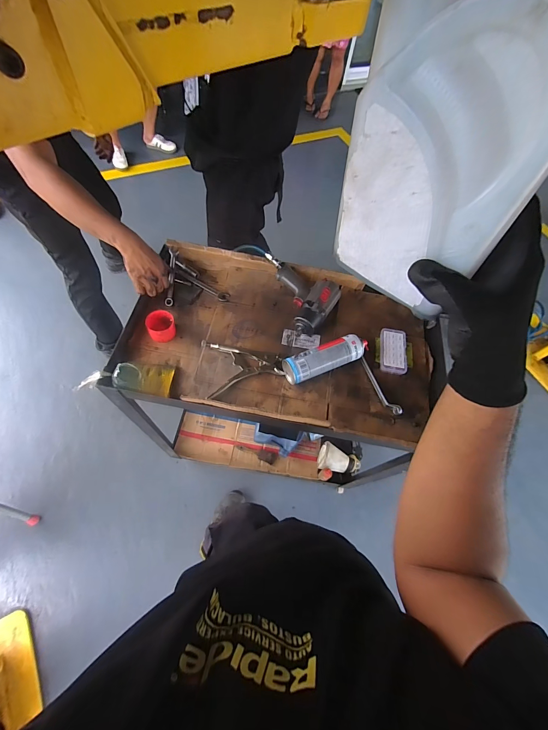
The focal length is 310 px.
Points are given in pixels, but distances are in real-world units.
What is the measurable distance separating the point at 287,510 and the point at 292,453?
25.2 cm

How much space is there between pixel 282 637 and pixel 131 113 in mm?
375

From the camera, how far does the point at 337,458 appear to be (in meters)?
1.337

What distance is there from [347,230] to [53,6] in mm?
224

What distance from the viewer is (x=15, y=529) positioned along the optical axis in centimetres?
128.9

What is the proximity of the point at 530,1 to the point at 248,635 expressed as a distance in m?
0.372

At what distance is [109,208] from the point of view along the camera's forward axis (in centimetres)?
146.7

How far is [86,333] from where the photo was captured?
163.5cm

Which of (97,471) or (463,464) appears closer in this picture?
(463,464)

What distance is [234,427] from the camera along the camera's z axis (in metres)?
1.468

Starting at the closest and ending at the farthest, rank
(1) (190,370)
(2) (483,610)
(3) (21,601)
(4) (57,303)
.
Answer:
(2) (483,610), (1) (190,370), (3) (21,601), (4) (57,303)

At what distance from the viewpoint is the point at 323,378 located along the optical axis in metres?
0.770

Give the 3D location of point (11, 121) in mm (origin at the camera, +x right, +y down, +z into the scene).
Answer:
(-147, -137, 172)

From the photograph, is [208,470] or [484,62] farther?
[208,470]

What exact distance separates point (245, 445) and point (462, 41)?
4.561 feet

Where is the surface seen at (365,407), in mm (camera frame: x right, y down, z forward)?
(221, 104, 739)

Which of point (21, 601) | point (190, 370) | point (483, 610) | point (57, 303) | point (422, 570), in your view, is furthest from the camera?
point (57, 303)

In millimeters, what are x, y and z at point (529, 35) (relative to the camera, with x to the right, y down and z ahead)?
(123, -159, 147)

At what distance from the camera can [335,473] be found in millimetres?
1382

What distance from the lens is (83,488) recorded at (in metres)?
1.362

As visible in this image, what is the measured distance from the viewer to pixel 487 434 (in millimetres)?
272

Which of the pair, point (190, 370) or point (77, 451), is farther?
point (77, 451)

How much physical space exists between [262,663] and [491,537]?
0.817 ft
